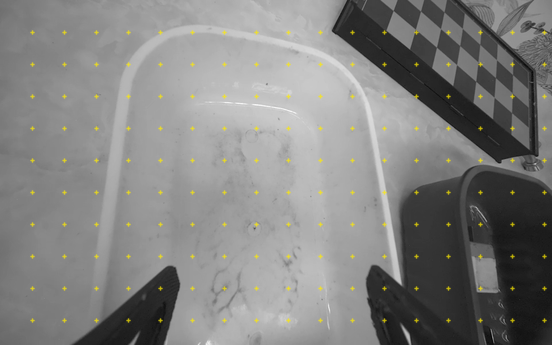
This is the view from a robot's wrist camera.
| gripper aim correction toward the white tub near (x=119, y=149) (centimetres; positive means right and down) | [-7.5, -5.3] |
